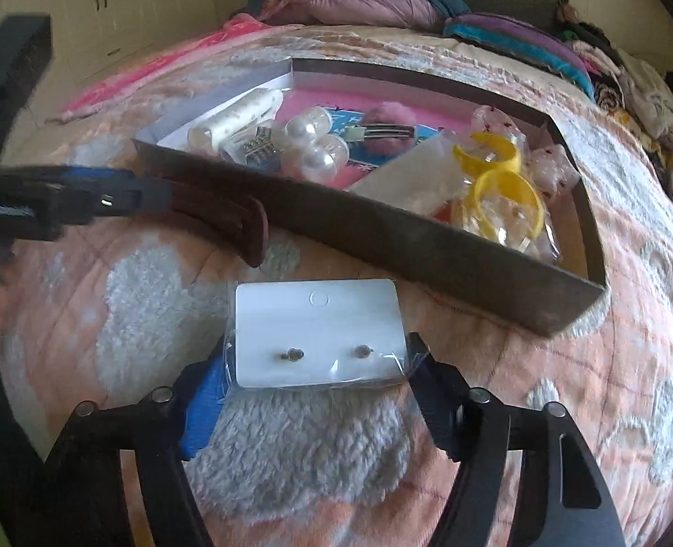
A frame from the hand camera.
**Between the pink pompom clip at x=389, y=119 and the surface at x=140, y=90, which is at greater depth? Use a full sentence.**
Between the pink pompom clip at x=389, y=119 and the surface at x=140, y=90, the one lying at greater depth is the surface at x=140, y=90.

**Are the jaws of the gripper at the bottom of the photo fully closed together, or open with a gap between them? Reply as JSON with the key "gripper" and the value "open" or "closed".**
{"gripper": "open"}

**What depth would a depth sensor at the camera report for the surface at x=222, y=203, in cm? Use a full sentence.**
The surface at x=222, y=203 is at a depth of 13.0 centimeters.

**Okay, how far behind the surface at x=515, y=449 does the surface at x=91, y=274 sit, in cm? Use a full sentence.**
The surface at x=91, y=274 is farther from the camera than the surface at x=515, y=449 by 7.6 centimeters.

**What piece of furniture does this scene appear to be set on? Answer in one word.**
Bed

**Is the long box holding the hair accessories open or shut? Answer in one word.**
Open

